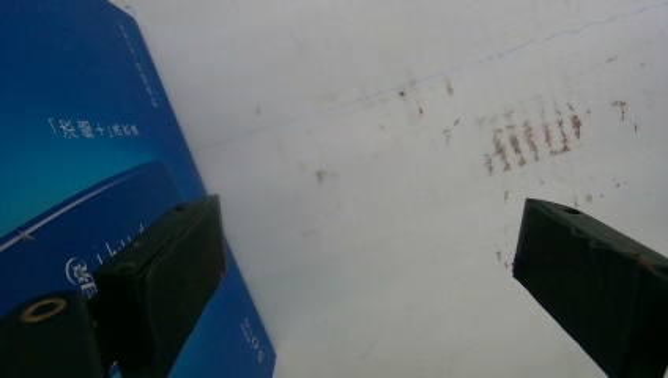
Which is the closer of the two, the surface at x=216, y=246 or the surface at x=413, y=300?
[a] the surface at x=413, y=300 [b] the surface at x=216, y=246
b

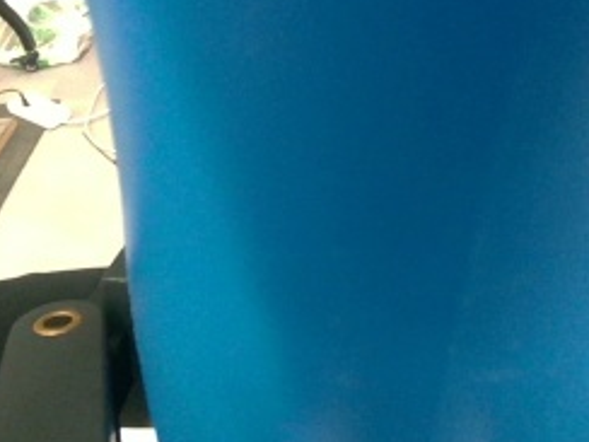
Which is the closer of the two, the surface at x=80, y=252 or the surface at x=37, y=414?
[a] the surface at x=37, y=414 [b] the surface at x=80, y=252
a

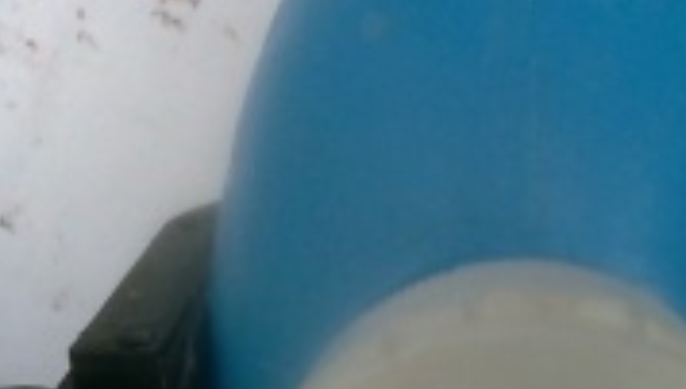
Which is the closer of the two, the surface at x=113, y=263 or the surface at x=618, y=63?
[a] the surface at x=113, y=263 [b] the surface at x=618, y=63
b

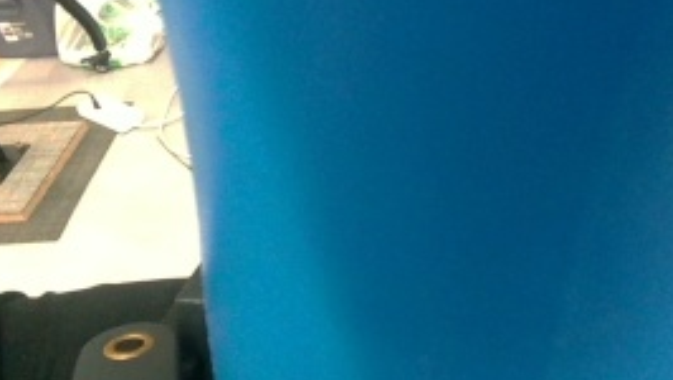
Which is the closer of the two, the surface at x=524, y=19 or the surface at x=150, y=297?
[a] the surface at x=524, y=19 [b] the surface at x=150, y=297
a

